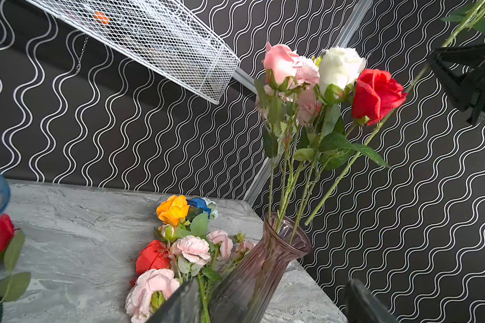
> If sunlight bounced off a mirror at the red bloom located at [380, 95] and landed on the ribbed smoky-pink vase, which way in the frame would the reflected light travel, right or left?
left
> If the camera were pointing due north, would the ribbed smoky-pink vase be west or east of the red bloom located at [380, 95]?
west
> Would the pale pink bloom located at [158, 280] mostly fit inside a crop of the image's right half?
no
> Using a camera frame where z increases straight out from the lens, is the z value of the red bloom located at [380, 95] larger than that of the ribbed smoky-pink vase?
no
